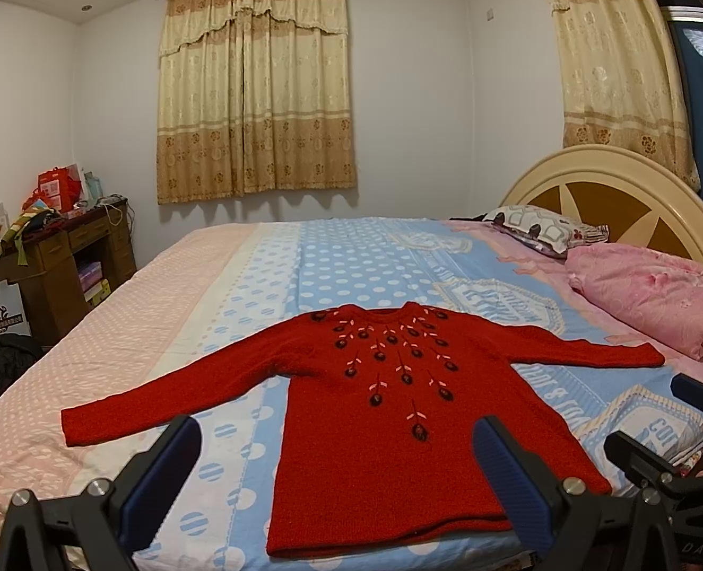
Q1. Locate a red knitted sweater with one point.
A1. (397, 419)

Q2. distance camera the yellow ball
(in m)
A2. The camera can't see the yellow ball from here.

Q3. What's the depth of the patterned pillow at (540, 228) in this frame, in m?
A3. 1.20 meters

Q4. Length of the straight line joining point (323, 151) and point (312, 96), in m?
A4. 0.43 meters

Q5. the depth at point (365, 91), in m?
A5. 2.12 meters

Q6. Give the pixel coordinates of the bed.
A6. (344, 260)

